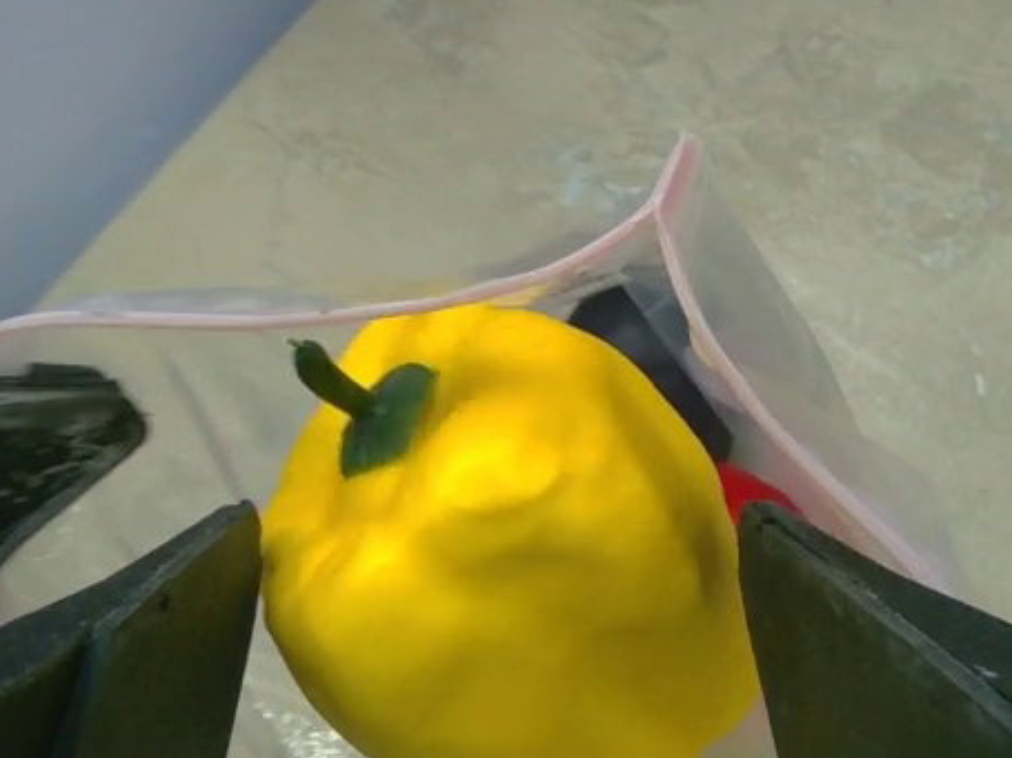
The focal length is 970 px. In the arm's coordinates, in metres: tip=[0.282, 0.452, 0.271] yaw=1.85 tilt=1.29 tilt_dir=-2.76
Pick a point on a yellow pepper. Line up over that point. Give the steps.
Yellow pepper: at (508, 559)
Going straight down, the gripper lands at: (499, 530)
Gap right in the image ≈ 0.007 m
Gap up in the image ≈ -0.009 m
Image right, in the arm's axes = (cos(yaw), sin(yaw)) = (cos(1.85), sin(1.85)) = (-0.276, 0.961)
Image up, in the arm's axes = (-sin(yaw), cos(yaw)) = (-0.961, -0.276)
Move = gap right · image right + gap up · image up = 0.007 · (-0.276, 0.961) + (-0.009) · (-0.961, -0.276) = (0.007, 0.009) m
New position = tip + move = (0.282, 0.452) + (0.007, 0.009) = (0.289, 0.461) m
Distance to move = √(0.007² + 0.009²) = 0.011 m
Lined up before moving (within 0.02 m)? 0.011 < 0.02, so yes
